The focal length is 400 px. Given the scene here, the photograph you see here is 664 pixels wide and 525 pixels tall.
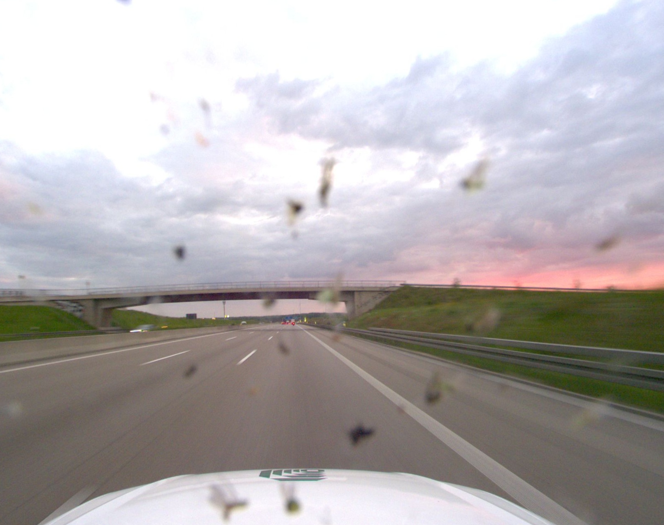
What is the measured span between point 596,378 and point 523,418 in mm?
2192

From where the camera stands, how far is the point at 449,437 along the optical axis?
16.6 ft

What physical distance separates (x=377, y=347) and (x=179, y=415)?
54.3ft

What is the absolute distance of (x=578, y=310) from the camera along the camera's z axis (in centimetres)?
1573

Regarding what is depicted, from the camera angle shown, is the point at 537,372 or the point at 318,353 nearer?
the point at 537,372

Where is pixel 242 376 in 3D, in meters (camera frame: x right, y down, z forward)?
(-2.47, 3.04, 10.32)

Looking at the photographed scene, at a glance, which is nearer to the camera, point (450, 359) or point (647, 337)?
point (647, 337)

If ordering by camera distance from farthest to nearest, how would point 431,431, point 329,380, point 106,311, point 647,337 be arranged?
point 106,311 → point 647,337 → point 329,380 → point 431,431

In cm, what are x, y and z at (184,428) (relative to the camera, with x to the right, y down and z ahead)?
(-210, 231, 519)

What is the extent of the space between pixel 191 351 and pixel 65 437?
14698 millimetres

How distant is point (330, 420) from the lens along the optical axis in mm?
5821

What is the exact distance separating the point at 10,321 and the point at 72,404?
50921 millimetres

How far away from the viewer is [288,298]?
7054 cm

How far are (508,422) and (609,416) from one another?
1680mm

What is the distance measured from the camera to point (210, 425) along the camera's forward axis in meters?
5.34

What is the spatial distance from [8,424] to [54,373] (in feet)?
21.5

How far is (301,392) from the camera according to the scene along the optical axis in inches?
315

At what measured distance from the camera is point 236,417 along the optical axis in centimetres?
592

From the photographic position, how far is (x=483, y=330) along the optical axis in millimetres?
20626

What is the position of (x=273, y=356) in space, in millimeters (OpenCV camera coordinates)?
(-2480, 3882, 16136)

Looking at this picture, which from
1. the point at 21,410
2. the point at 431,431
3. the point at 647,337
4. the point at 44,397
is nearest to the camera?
the point at 431,431

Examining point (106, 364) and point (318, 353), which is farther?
point (318, 353)

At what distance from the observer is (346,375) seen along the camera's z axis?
421 inches
